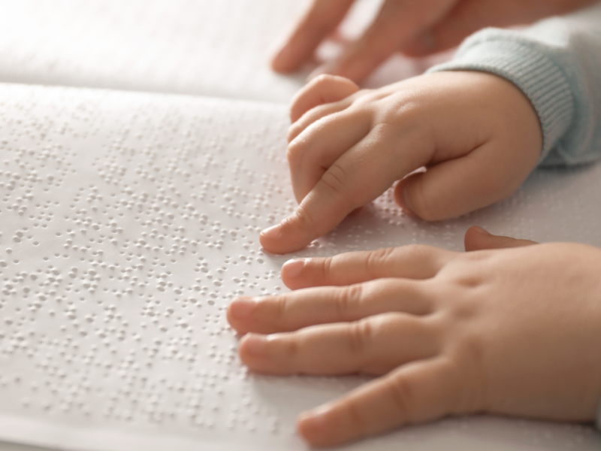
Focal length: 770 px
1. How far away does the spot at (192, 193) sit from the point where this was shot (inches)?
8.2 inches.
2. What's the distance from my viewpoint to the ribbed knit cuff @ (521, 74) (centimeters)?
21.3 centimeters.
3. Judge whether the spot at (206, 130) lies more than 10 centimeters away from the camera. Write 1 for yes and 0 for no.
1
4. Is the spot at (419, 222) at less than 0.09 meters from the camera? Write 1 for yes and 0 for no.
0
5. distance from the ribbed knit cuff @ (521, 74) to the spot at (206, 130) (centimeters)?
9.1 centimeters.
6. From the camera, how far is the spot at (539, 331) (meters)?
0.162 meters.
